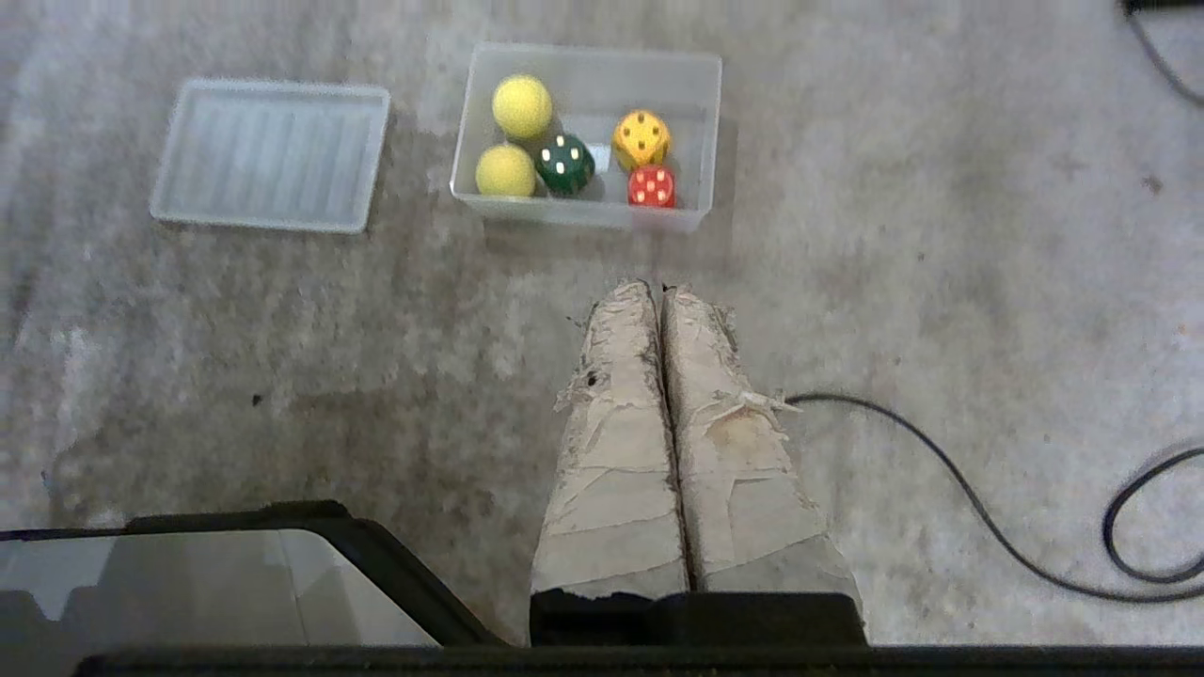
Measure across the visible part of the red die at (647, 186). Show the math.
True size: about 4.7 cm
Opposite edges: (628, 186), (674, 186)
Size in the image = 674 - 628 = 46 px
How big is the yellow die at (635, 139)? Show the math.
True size: about 6.2 cm
Opposite edges: (613, 145), (669, 131)
Size in the image = sqrt((669 - 613)^2 + (145 - 131)^2) = 58 px
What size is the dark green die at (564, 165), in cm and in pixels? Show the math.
True size: about 5.7 cm
Opposite edges: (546, 145), (583, 186)
Size in the image = sqrt((583 - 546)^2 + (186 - 145)^2) = 55 px
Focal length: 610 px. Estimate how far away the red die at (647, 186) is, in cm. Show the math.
Distance from the camera = focal length * true size / size in the image = 610 * 4.7 / 46 = 62.3 cm
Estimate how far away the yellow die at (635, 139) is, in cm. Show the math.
Distance from the camera = focal length * true size / size in the image = 610 * 6.2 / 58 = 65.2 cm
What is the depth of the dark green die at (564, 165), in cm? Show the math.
Distance from the camera = focal length * true size / size in the image = 610 * 5.7 / 55 = 63.2 cm
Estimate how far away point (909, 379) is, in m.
0.61
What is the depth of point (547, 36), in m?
0.72
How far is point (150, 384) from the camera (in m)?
0.67
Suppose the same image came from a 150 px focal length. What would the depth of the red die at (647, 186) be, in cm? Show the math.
Distance from the camera = focal length * true size / size in the image = 150 * 4.7 / 46 = 15.3 cm
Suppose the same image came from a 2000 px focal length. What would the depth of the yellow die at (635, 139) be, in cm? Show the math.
Distance from the camera = focal length * true size / size in the image = 2000 * 6.2 / 58 = 213.8 cm
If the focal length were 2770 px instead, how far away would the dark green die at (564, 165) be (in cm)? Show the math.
Distance from the camera = focal length * true size / size in the image = 2770 * 5.7 / 55 = 287.1 cm
